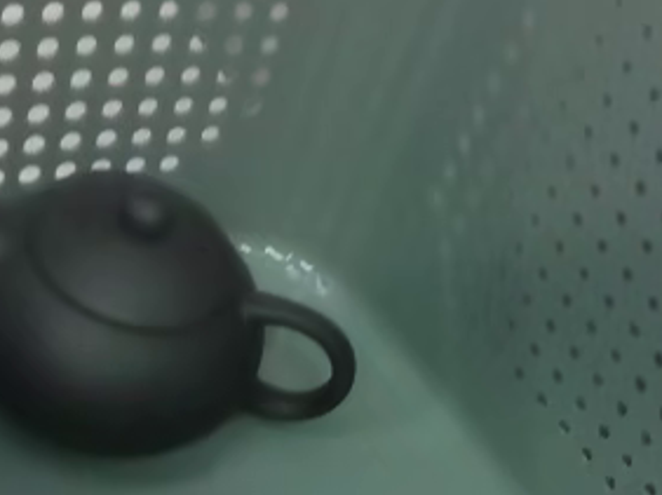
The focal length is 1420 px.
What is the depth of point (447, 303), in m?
0.423
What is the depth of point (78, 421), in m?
0.357
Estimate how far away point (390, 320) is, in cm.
44.6
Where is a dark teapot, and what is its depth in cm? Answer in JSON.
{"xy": [111, 315], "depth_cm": 35.0}
